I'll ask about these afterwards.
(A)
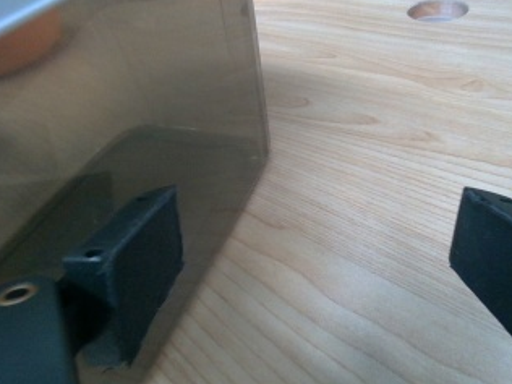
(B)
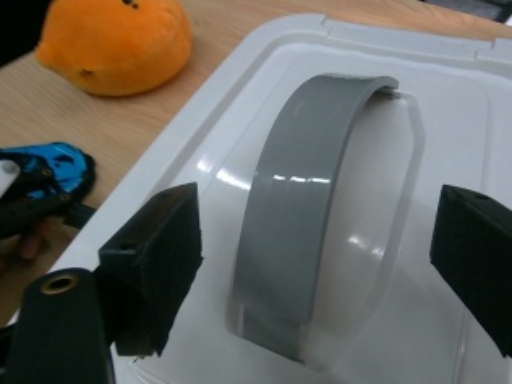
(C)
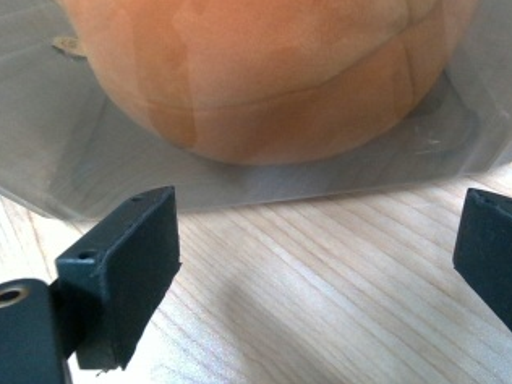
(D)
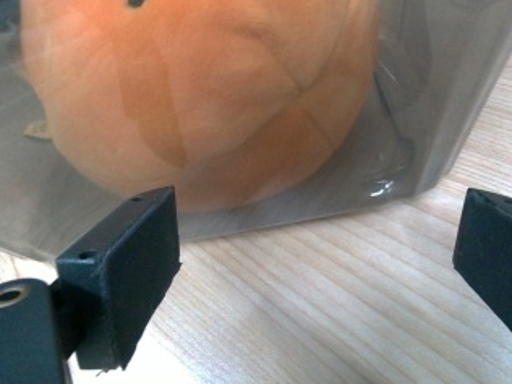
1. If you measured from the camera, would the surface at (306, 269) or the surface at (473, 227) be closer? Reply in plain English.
The closer one is the surface at (473, 227).
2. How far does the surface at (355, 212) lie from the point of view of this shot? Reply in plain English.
Estimated at 139 mm.
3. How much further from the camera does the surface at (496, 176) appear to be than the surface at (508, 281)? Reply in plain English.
61 mm behind.
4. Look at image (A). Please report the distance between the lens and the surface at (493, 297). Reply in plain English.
Around 79 mm.
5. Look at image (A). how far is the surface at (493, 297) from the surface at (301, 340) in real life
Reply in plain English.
About 74 mm apart.
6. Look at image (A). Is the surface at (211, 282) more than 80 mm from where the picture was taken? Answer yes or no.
Yes
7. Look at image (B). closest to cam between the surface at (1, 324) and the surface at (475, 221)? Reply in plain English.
It's the surface at (475, 221).
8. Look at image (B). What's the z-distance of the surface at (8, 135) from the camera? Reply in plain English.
The surface at (8, 135) sits about 392 mm away.
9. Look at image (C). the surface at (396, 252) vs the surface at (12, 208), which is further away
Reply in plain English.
The surface at (12, 208), it's more distant.
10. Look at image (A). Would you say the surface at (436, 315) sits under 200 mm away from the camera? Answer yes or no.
Yes
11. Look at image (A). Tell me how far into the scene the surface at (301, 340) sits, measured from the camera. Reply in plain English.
Close to 134 mm.
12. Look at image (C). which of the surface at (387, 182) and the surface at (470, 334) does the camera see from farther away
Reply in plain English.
The surface at (387, 182), by depth.
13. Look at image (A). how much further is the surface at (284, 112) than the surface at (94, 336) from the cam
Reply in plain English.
The surface at (284, 112) is 168 mm farther back.
